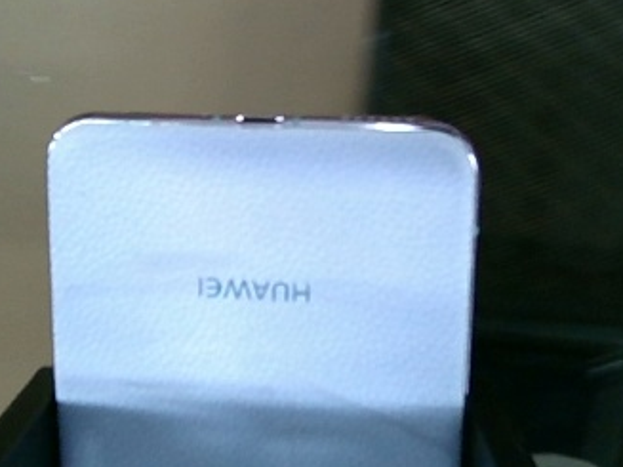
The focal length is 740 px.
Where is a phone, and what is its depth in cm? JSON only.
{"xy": [261, 277], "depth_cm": 14.0}
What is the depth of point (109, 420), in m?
0.145
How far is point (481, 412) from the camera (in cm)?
13.2
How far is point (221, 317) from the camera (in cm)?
14.2
